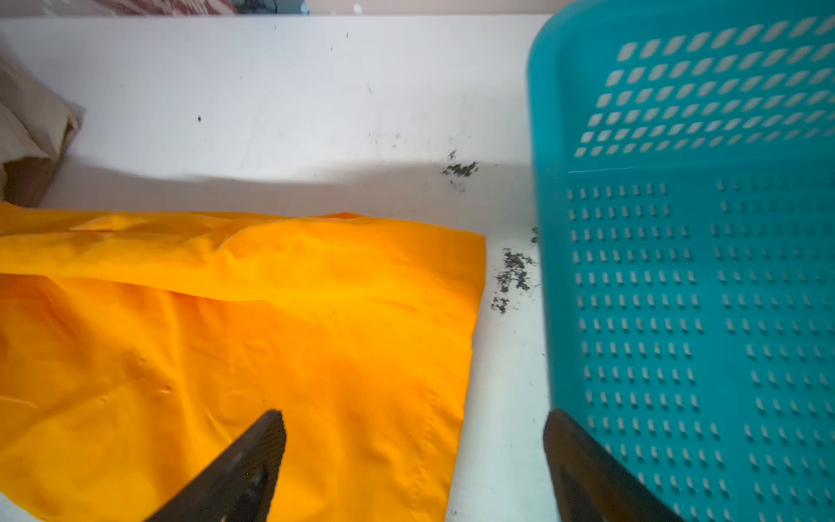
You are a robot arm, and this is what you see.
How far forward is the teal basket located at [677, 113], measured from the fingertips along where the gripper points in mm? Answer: 130mm along the approach axis.
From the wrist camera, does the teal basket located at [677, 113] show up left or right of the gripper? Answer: Right for the teal basket located at [677, 113].
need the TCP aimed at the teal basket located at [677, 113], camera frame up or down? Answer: Shift up.
